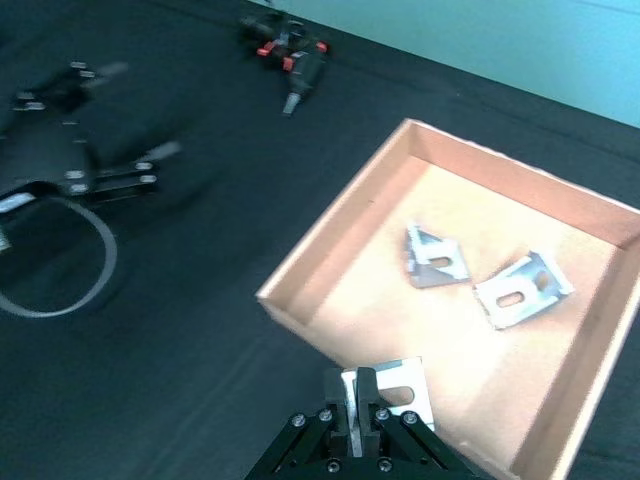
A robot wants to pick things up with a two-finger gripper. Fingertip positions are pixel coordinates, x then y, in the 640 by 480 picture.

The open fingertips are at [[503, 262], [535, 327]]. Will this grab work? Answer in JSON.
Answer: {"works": true}

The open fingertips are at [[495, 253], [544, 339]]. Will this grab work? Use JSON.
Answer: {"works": true}

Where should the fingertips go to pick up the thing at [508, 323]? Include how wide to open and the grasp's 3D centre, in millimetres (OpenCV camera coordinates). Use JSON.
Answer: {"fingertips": [[500, 261], [551, 326]], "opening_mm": 55, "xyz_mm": [144, 36, 275]}

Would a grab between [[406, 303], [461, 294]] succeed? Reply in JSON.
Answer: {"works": false, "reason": "slips"}

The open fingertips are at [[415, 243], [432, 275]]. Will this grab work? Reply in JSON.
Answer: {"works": false, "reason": "too_narrow"}

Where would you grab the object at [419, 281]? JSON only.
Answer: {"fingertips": [[417, 223], [434, 297]]}

